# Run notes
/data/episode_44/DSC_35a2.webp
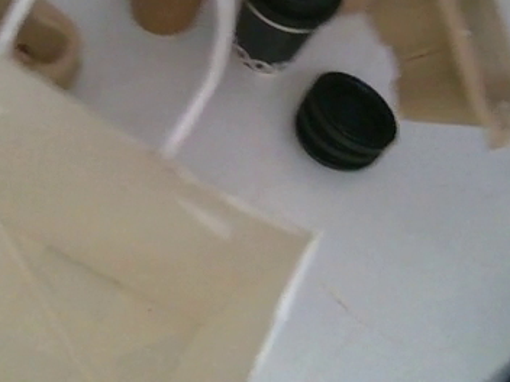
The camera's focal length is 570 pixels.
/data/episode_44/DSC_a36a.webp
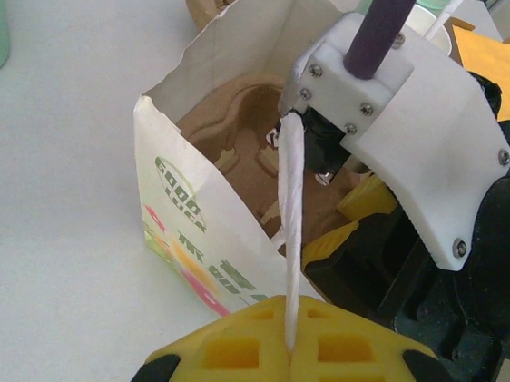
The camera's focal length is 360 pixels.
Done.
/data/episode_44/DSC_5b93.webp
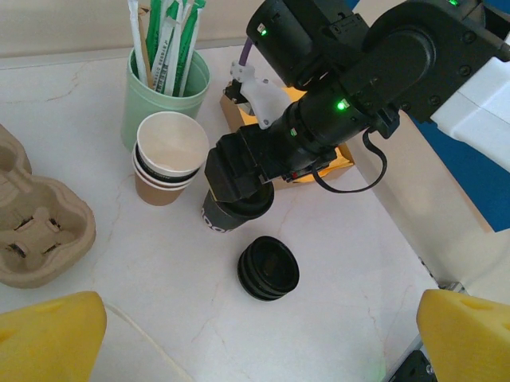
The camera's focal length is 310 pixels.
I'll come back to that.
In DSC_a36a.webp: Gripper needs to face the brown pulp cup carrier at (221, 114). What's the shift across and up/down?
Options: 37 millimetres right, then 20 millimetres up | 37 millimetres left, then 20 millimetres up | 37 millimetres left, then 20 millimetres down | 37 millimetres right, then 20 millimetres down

37 millimetres left, then 20 millimetres up

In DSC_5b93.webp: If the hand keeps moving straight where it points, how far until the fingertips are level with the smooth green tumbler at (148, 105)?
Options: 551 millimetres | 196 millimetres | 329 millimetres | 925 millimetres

329 millimetres

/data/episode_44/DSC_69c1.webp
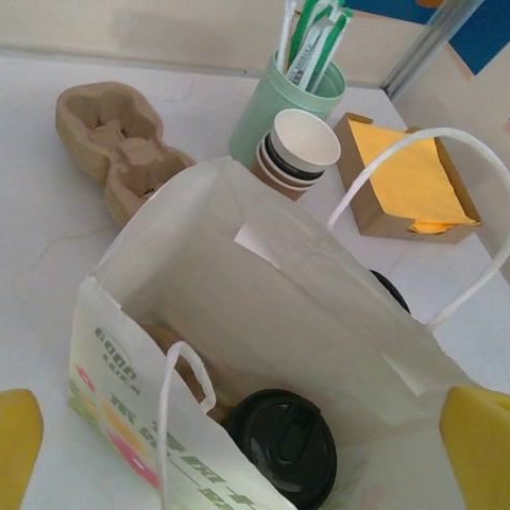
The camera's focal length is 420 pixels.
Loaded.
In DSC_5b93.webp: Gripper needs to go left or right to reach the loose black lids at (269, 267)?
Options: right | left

right

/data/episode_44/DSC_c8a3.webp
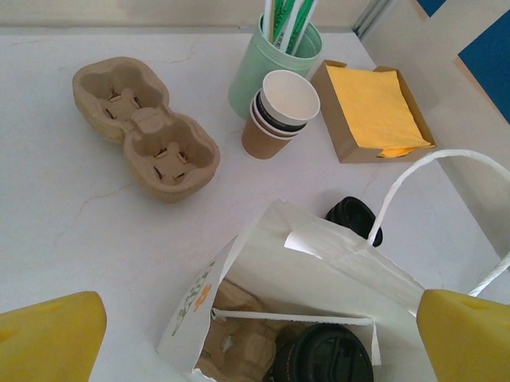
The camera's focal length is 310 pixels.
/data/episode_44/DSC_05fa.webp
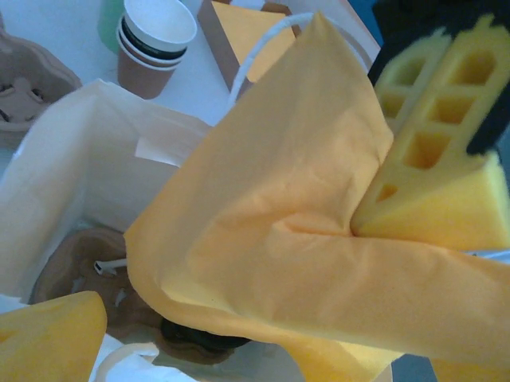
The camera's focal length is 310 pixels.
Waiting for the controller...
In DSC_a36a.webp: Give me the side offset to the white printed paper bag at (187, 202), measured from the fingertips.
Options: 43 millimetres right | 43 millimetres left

43 millimetres left

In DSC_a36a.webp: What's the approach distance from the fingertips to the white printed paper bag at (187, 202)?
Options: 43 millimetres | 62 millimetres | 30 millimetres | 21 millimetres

62 millimetres

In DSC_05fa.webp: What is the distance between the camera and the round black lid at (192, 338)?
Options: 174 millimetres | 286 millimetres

286 millimetres

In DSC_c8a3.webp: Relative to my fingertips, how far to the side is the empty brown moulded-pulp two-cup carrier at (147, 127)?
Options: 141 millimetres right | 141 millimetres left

141 millimetres left

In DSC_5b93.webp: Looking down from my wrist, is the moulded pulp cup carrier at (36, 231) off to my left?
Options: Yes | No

Yes

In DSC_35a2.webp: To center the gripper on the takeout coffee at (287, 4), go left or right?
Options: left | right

right

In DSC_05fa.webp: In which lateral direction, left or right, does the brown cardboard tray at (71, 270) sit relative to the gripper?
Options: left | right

left

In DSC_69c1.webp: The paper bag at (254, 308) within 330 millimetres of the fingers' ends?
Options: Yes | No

Yes

